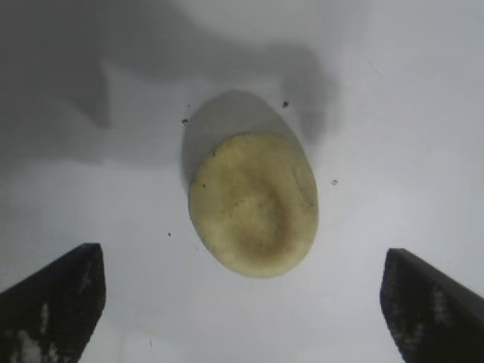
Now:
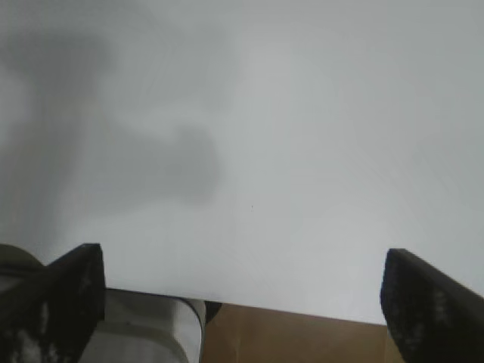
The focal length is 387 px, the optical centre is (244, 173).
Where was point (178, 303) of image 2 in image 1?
out of view
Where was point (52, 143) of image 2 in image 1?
out of view
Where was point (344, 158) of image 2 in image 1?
out of view
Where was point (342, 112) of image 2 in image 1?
out of view
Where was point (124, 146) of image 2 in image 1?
out of view
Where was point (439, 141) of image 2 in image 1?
out of view
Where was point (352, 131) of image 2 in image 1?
out of view
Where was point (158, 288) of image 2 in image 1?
out of view
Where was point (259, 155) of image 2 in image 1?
out of view
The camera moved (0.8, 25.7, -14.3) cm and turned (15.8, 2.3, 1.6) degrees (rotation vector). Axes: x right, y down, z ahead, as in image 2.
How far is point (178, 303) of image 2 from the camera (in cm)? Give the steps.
Same point in image 1: out of view, so can't triangulate
Estimated depth ~ 34.6 cm
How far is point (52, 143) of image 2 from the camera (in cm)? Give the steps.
Same point in image 1: out of view, so can't triangulate
Estimated depth ~ 32.2 cm
